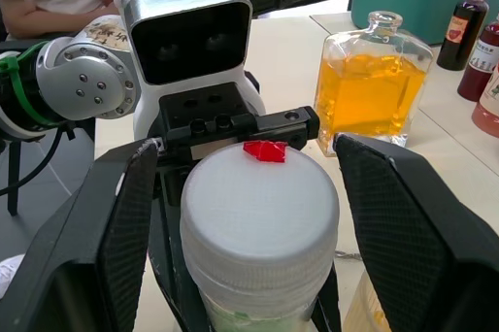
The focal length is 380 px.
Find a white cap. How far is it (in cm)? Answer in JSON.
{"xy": [259, 221], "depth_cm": 8.6}
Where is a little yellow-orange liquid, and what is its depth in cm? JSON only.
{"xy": [367, 92], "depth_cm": 35.2}
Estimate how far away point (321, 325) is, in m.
0.112
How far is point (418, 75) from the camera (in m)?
0.347
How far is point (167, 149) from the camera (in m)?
0.137
